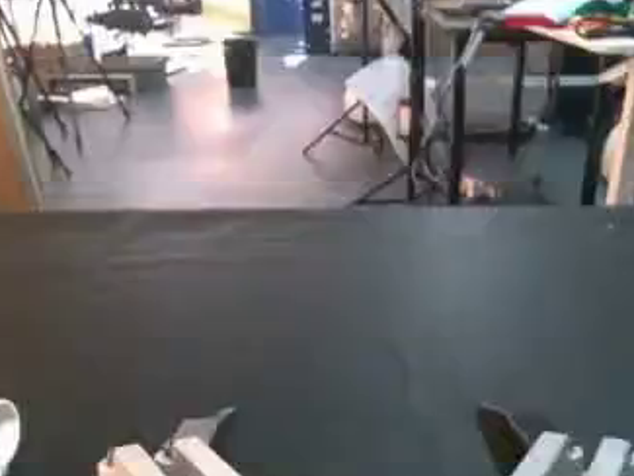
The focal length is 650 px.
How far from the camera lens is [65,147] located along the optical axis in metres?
3.93

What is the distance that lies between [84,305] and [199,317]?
8.8 cm

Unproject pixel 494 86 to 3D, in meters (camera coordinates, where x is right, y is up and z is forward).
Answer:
(1.105, 0.934, 4.032)

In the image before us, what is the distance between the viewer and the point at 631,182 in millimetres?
1657

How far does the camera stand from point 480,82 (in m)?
4.04

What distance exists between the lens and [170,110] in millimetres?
4759

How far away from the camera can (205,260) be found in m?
0.51

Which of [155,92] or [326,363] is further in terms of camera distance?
[155,92]

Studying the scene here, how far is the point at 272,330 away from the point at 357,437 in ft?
0.38

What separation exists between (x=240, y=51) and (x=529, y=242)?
5.03m

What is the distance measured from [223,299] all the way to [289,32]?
710.5 centimetres

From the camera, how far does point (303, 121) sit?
167.29 inches

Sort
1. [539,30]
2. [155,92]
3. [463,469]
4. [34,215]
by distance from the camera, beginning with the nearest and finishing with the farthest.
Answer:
[463,469] → [34,215] → [539,30] → [155,92]

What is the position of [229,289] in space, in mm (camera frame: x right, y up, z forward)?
(-63, -38, 465)

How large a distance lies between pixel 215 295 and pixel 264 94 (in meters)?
4.77

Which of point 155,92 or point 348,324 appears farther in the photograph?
point 155,92

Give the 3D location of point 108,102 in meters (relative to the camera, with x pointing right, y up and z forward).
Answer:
(-1.546, 0.999, 4.875)

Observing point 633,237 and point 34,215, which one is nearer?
point 633,237

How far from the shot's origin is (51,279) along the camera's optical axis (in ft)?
1.62

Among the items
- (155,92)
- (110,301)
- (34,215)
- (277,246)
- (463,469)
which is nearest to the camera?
(463,469)

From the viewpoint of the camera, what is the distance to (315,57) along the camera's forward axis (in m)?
6.72

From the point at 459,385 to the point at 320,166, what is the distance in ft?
10.09

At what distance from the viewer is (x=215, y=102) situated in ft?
16.10
